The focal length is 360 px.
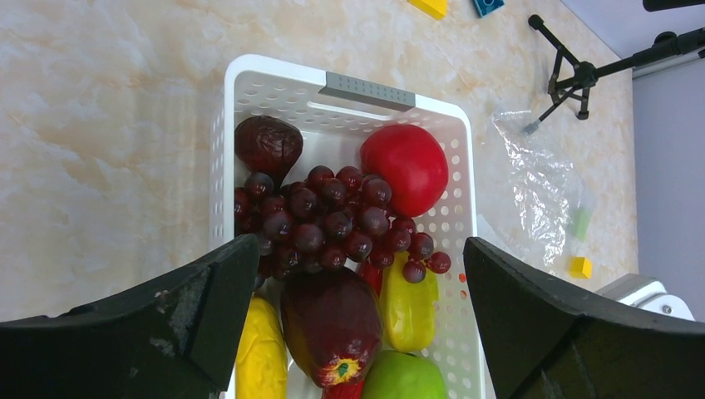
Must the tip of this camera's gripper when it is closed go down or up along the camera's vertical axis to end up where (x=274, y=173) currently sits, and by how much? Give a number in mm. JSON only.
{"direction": "up", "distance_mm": 39}

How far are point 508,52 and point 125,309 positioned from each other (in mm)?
563

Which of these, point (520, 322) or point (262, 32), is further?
point (262, 32)

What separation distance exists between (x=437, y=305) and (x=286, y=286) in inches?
5.74

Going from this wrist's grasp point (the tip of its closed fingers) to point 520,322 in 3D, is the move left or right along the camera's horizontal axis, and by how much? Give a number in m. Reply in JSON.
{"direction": "right", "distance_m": 0.044}

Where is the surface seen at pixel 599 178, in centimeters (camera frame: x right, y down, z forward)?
(43.4, -3.8, 64.2)

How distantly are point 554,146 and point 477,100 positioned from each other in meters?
0.19

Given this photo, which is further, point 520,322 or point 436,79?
point 436,79

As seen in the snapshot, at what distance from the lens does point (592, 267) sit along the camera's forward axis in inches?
23.54

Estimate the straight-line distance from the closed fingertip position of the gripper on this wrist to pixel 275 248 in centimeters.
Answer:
11.0

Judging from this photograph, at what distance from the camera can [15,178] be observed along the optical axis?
0.681ft

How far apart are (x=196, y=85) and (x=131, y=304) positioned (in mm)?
233

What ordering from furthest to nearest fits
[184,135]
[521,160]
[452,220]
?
1. [521,160]
2. [452,220]
3. [184,135]

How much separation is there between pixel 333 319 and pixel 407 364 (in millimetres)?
93

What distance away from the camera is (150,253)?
0.24 meters

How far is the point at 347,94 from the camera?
0.818 ft

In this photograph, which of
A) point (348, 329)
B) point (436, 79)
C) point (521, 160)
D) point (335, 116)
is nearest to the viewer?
point (348, 329)

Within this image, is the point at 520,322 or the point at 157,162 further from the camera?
the point at 157,162

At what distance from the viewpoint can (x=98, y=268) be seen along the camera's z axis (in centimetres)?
22.5

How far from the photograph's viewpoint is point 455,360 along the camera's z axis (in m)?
0.31

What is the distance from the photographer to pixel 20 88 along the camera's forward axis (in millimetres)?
212

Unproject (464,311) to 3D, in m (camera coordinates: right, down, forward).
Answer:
(0.091, 0.096, 0.307)

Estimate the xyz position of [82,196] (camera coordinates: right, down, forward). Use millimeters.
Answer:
(-174, -2, 224)

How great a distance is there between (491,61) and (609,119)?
374 mm

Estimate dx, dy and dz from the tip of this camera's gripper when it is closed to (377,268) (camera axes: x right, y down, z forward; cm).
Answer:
(1.6, 3.5, 13.8)

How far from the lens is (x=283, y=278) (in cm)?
25.6

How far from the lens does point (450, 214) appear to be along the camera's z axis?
0.32 m
